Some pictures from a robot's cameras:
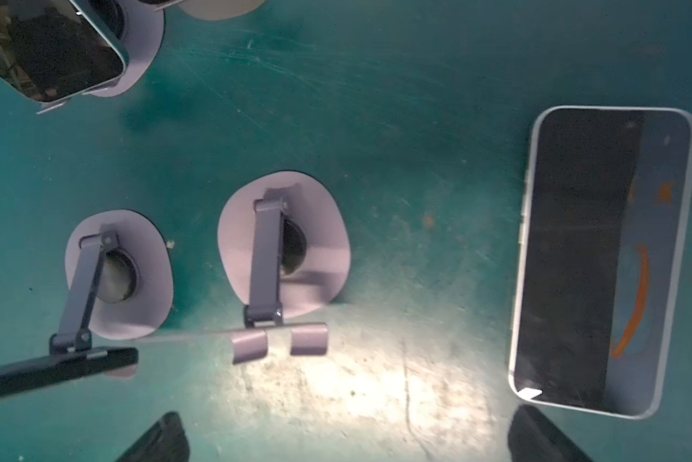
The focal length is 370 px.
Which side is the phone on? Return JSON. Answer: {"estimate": "right"}
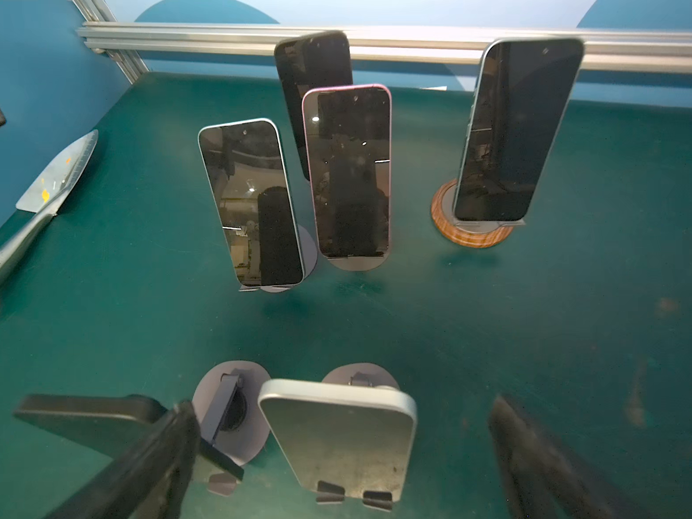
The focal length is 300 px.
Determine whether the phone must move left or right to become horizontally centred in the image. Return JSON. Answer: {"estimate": "left"}
